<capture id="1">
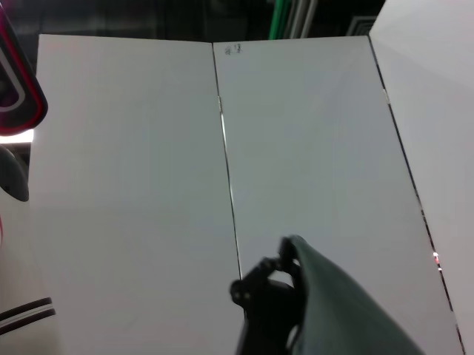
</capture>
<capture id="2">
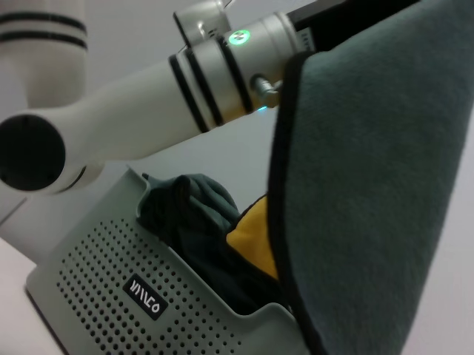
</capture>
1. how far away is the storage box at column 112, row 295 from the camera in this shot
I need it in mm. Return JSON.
{"result_mm": 472}
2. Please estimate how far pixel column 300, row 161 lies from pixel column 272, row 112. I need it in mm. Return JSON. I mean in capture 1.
{"result_mm": 131}
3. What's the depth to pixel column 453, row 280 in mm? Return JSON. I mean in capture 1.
{"result_mm": 854}
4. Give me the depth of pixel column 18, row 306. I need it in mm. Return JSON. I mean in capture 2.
{"result_mm": 467}
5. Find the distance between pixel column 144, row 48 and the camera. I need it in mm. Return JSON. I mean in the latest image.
{"result_mm": 657}
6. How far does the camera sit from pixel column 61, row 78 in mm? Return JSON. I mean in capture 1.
{"result_mm": 950}
